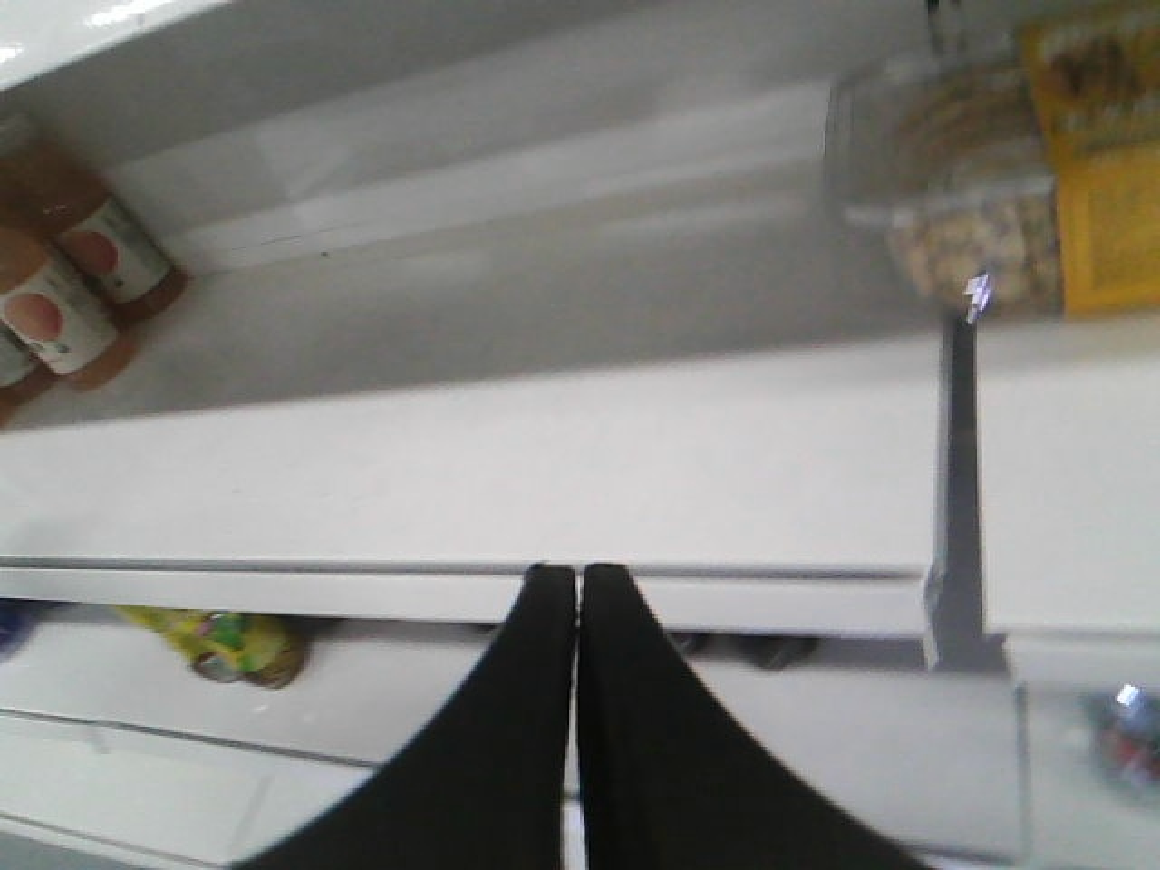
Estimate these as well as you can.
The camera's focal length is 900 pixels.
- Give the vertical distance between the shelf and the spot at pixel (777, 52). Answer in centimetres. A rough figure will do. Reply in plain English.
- The spot at pixel (777, 52) is 7cm above the shelf.
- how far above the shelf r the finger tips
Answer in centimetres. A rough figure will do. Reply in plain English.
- To bring its tips level with the shelf, the hand must descend 21cm.
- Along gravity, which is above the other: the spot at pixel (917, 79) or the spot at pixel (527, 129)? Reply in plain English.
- The one that's higher is the spot at pixel (917, 79).
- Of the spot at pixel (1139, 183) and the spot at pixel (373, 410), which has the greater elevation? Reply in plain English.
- Of the spot at pixel (1139, 183) and the spot at pixel (373, 410), the spot at pixel (1139, 183) is higher.
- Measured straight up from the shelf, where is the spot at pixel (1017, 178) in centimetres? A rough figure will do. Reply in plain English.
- Measured up from the shelf, the spot at pixel (1017, 178) is at 9cm.
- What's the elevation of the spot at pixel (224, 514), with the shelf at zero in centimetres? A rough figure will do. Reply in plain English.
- Measured up from the shelf, the spot at pixel (224, 514) is at 0cm.
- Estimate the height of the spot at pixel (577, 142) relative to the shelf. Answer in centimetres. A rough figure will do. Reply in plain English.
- Relative to the shelf, the height of the spot at pixel (577, 142) is 4cm.
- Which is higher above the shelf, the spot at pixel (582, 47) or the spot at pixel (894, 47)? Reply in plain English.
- The one that's higher is the spot at pixel (582, 47).
